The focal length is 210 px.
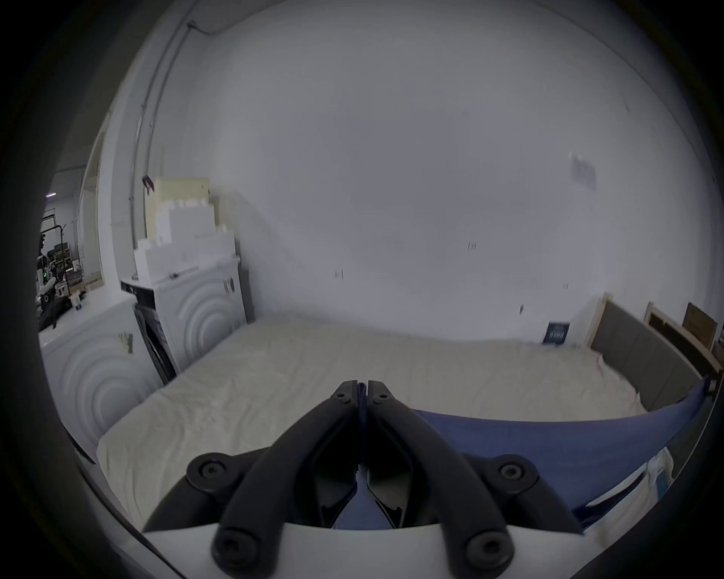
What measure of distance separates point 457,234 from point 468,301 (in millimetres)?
332

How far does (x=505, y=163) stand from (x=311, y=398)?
49.46 inches

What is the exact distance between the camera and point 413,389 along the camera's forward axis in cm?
68.0

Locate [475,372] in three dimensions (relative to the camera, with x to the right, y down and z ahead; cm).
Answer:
(45.3, 33.1, 74.5)

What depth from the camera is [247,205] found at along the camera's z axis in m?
1.117

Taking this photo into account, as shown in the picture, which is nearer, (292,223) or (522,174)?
(522,174)

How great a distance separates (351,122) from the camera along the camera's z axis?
2.755 ft

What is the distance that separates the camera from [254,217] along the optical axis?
3.705 ft

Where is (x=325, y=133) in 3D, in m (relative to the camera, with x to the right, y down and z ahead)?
(-0.187, -0.798, 0.886)

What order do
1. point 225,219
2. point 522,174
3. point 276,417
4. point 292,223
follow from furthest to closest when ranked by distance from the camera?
point 225,219, point 292,223, point 522,174, point 276,417

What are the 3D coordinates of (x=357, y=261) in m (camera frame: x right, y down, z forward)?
(-0.026, -0.145, 1.056)

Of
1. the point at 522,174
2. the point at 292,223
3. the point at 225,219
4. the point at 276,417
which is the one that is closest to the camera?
the point at 276,417

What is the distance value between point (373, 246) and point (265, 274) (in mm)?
691

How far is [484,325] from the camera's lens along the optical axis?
3.227 ft

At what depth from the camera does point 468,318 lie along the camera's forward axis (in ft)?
3.263

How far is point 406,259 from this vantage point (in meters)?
0.993

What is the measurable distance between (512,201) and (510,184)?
82 millimetres

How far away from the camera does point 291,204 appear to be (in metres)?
1.050

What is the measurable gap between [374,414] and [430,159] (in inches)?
40.54

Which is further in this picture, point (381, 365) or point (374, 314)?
point (374, 314)

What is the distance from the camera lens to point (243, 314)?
3.816ft

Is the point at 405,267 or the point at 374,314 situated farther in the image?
the point at 374,314

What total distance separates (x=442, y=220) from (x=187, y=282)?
47.29 inches
